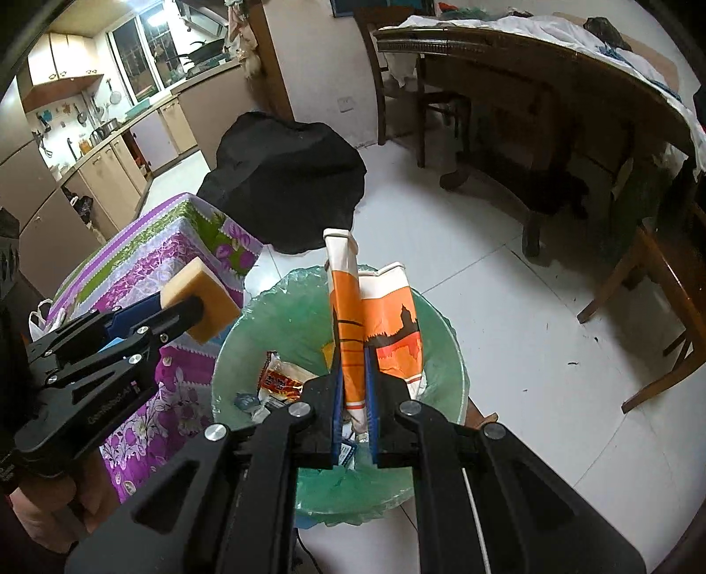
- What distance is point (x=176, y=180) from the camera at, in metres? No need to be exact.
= 1.97
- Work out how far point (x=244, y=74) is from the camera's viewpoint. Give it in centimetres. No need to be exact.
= 110
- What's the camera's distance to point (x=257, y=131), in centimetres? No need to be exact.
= 113
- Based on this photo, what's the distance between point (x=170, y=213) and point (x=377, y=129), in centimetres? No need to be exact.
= 148
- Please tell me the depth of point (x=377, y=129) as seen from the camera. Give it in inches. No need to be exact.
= 59
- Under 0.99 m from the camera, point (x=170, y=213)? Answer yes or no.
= yes
